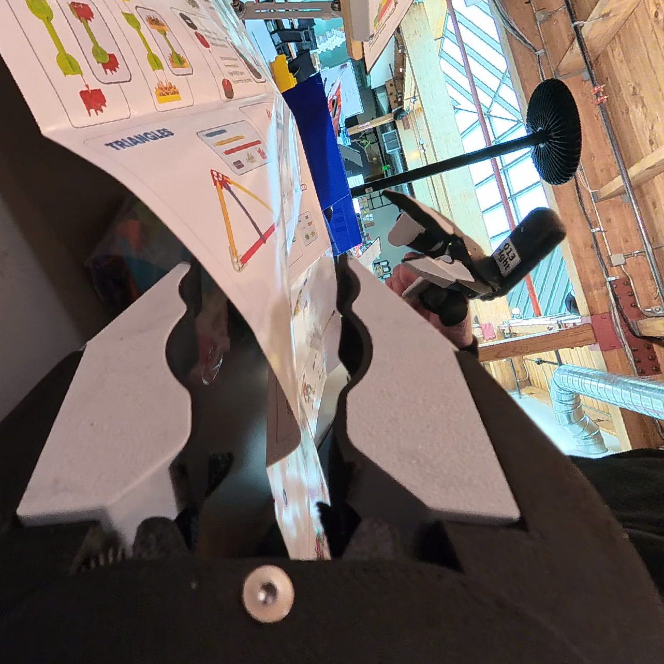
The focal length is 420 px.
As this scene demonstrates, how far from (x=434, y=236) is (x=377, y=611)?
48.8 centimetres

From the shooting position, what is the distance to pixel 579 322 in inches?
172.05

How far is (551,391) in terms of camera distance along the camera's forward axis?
491.0 cm

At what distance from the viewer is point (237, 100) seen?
212 millimetres

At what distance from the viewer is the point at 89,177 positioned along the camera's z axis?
0.169 m

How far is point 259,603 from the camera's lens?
0.053 meters

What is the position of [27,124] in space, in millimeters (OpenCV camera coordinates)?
(-116, -80, 137)

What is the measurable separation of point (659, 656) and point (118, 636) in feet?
0.200

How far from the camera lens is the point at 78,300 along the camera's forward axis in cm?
15.0

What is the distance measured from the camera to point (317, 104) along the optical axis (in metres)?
0.752

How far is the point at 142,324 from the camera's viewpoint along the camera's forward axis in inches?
3.69

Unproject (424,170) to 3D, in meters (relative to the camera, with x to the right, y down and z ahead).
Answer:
(0.371, -0.695, 1.788)

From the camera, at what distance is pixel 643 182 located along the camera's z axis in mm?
3979

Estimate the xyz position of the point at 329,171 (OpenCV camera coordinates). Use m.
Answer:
(-0.009, -0.289, 0.723)
